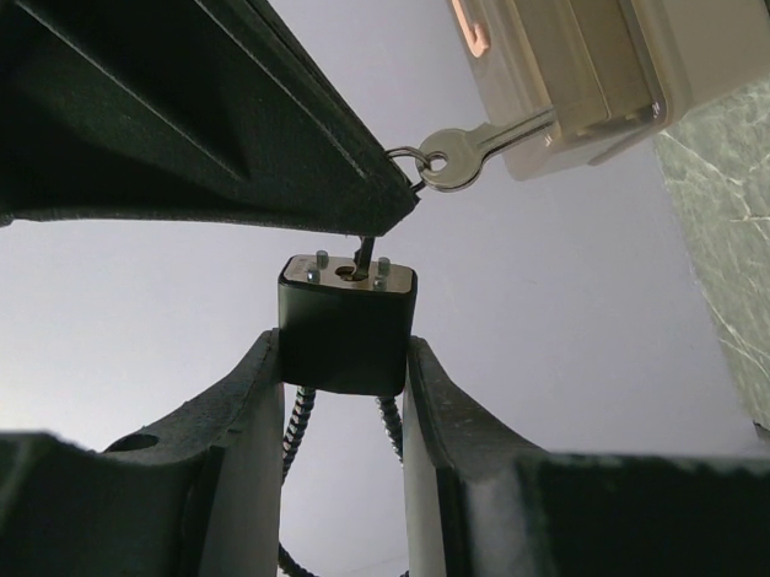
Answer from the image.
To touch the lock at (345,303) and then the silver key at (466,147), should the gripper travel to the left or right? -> right
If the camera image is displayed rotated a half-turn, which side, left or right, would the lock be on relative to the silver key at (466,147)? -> right
